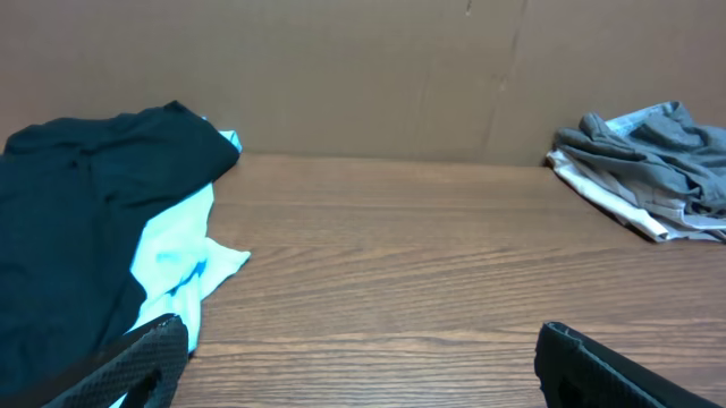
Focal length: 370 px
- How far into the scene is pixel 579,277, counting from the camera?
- Roughly 41.6 cm from the viewpoint.
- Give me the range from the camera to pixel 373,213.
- About 48.2 cm from the camera.
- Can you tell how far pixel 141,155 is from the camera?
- Maybe 45.5 cm.
